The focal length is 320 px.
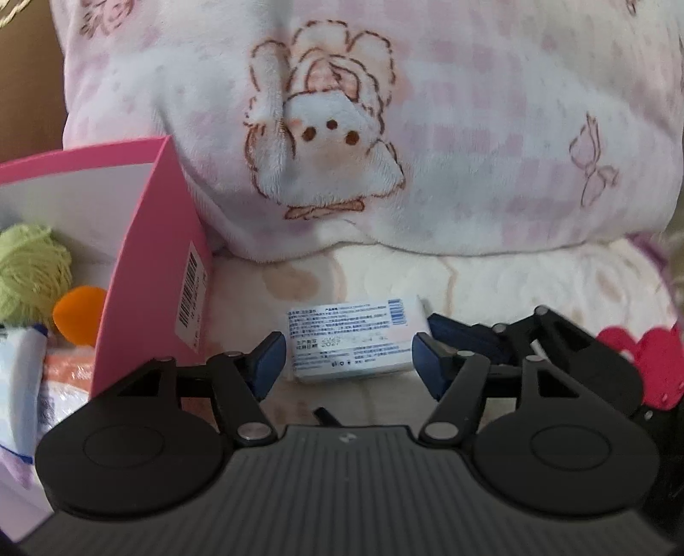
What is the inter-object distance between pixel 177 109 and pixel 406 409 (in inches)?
8.45

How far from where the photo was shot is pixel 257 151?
0.161 meters

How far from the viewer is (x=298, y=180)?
0.180 meters

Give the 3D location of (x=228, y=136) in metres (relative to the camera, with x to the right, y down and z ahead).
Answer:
(-0.063, -0.070, 0.156)

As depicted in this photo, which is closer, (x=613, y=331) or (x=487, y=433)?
(x=487, y=433)

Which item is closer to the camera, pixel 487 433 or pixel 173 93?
pixel 487 433

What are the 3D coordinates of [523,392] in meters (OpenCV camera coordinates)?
(0.046, 0.033, 0.069)

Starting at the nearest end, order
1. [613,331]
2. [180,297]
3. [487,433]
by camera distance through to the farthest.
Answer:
[487,433], [180,297], [613,331]

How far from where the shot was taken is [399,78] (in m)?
0.164

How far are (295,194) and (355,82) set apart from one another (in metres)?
0.075

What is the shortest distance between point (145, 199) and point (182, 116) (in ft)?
0.253

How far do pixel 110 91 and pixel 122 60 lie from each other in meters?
0.022

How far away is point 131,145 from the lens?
11.4cm

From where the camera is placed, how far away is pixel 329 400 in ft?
0.555

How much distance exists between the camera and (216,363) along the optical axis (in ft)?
0.301

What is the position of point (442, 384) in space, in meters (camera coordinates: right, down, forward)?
(0.033, 0.041, 0.101)

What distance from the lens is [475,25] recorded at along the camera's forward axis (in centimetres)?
14.8

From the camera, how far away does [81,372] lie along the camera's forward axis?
4.85 inches

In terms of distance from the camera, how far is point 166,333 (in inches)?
4.59

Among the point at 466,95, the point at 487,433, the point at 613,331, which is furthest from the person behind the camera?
the point at 613,331

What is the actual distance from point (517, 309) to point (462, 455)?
7.42 inches

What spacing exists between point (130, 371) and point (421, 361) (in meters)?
0.107

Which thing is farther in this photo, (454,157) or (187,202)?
(454,157)
